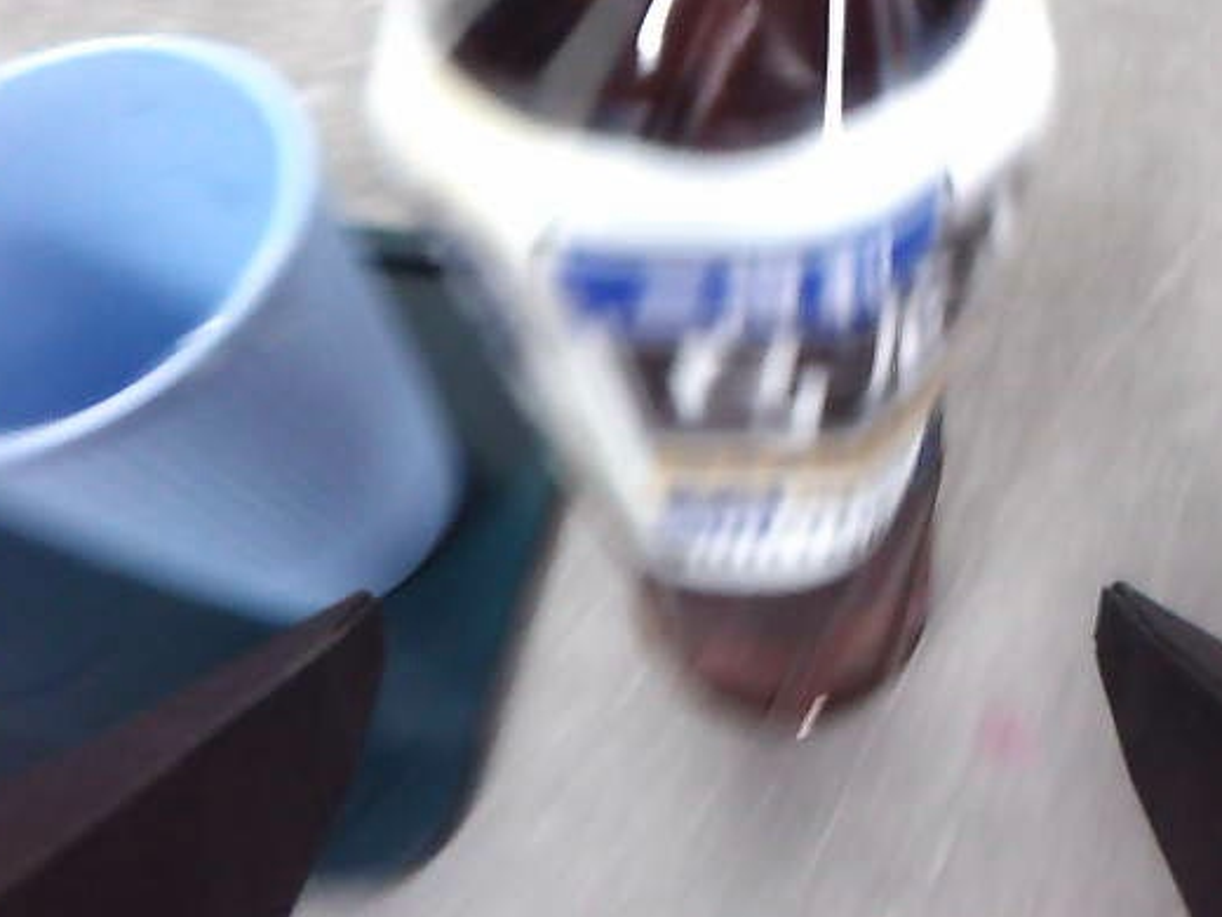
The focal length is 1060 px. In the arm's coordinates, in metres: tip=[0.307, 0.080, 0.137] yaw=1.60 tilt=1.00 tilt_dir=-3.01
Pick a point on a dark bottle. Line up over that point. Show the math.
Dark bottle: at (746, 257)
Spot straight below the gripper: (824, 838)
Offset right in the image ~ 0.007 m, ignoring height (the point only appears left of the landing spot because of the viewpoint)
Offset up in the image ~ 0.007 m
Image right, in the arm's axes = (cos(yaw), sin(yaw)) = (cos(1.60), sin(1.60)) = (-0.029, 1.000)
Image up, in the arm's axes = (-sin(yaw), cos(yaw)) = (-1.000, -0.029)
Move = offset right * image right + offset up * image up = 0.007 * (-0.029, 1.000) + 0.007 * (-1.000, -0.029) = (-0.007, 0.007) m
Target = tip + move = (0.307, 0.080) + (-0.007, 0.007) = (0.300, 0.087) m
Length of the move = sqrt((-0.007)**2 + 0.007**2) = 0.010 m
Lined up before moving (within 0.02 m)? 0.010 < 0.02, so yes
